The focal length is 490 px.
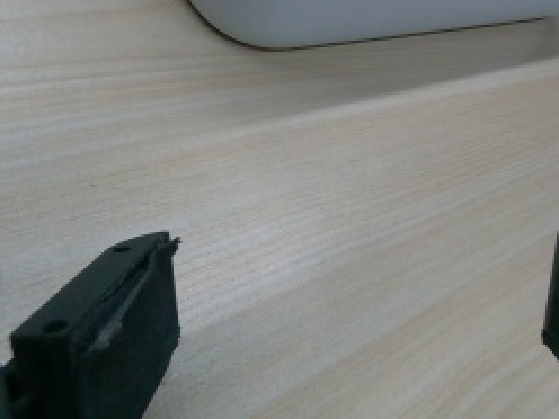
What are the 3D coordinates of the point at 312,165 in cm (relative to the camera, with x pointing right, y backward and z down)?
(1.2, -17.9, -1.6)

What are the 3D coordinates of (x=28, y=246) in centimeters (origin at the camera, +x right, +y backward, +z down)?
(-6.2, -12.8, 0.9)

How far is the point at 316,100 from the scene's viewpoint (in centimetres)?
19.9

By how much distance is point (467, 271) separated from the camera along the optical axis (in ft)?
0.585

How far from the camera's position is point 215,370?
0.126m

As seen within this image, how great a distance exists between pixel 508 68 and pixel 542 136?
5.2 centimetres

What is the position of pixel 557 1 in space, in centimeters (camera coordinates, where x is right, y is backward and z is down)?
(18.1, -30.4, -13.6)

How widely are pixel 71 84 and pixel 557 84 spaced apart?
0.279m

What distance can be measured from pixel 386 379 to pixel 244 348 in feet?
0.145

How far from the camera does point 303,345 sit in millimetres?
139

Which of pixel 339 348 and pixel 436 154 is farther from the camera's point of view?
pixel 436 154

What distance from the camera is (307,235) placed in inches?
6.32

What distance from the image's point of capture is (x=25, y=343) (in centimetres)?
6.3

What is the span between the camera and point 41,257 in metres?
0.127

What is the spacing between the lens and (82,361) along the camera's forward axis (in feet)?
0.209

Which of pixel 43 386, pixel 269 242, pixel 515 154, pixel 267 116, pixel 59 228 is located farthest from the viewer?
pixel 515 154

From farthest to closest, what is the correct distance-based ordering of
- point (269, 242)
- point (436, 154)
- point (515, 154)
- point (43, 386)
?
point (515, 154) > point (436, 154) > point (269, 242) > point (43, 386)

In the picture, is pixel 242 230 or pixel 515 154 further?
pixel 515 154

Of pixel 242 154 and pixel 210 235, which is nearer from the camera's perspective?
pixel 210 235

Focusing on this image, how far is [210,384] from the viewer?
0.124 m

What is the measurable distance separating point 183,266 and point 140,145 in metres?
0.043

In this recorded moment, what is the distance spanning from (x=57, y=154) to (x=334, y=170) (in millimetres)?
91

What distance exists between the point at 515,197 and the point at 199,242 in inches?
5.85
